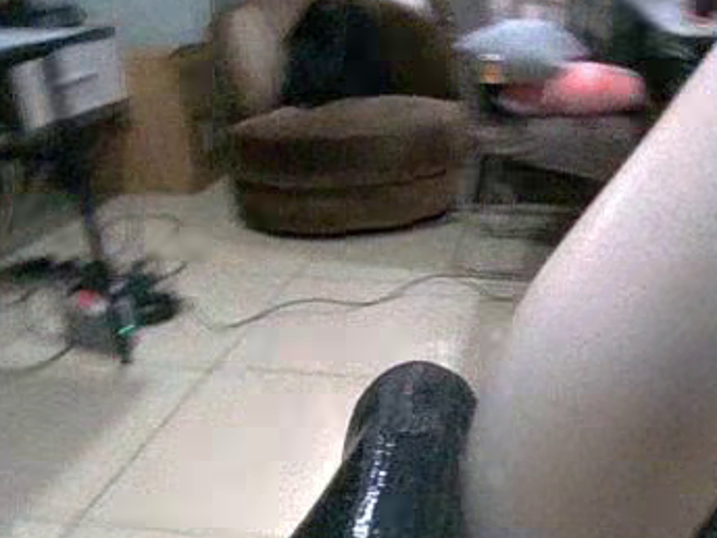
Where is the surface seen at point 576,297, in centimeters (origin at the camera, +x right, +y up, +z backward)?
(1.7, -0.2, -6.3)

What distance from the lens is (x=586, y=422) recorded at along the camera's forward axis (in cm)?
6.1

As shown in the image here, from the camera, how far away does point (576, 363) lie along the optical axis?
62 millimetres

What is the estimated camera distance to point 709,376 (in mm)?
57

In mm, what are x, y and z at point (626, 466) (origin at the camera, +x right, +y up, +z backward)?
(20, -14, -59)

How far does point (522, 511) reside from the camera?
0.214 feet

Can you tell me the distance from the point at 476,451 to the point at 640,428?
1.7cm

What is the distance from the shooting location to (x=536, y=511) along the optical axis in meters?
0.064

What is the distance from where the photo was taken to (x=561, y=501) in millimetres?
62

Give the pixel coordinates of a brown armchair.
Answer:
[342, 132]

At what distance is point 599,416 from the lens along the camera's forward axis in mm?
60

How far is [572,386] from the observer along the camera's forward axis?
0.062 meters
